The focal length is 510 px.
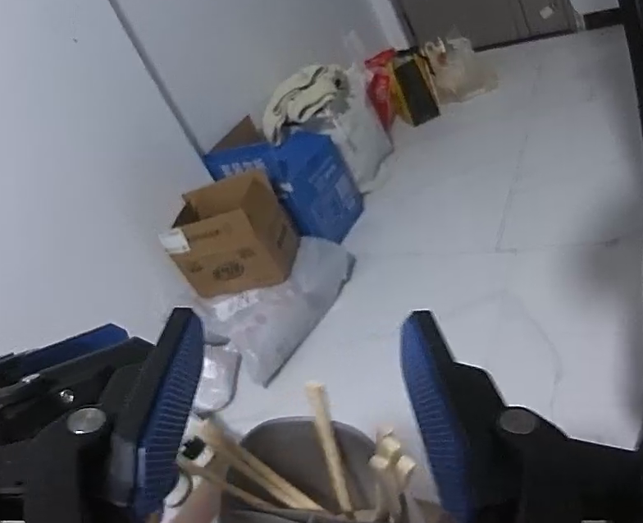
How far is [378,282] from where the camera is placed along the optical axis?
1220 millimetres

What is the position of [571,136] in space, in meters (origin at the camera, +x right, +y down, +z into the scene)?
(0.730, -0.340, 1.310)

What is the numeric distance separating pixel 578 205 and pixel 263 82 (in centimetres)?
103.3

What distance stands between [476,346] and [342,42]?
1.476 metres

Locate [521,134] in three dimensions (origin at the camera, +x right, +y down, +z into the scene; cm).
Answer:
(62.0, -37.6, 143.9)

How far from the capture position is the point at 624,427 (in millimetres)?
671

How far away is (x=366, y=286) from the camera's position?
122.8cm

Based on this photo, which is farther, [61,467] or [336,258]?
[336,258]

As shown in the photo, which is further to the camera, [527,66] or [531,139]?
[527,66]

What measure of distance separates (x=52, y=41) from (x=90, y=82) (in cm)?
14.2

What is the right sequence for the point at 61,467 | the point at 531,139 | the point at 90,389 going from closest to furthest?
1. the point at 61,467
2. the point at 90,389
3. the point at 531,139

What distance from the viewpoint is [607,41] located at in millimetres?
1636

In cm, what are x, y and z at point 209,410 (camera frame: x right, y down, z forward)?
(-24.4, 33.5, 107.8)

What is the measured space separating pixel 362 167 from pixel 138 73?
2.361 feet

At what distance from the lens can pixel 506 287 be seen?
1025 millimetres

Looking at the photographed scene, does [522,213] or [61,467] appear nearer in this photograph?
[61,467]

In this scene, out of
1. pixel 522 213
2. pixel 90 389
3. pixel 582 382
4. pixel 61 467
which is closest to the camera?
pixel 61 467

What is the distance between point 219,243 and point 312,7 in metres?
1.157

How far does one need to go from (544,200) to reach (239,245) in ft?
2.445

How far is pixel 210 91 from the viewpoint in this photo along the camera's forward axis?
1.379m

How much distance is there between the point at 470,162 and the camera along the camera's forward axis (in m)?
1.453

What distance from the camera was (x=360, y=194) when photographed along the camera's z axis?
1.492 meters

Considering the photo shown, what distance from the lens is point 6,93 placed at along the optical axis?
2.900 ft
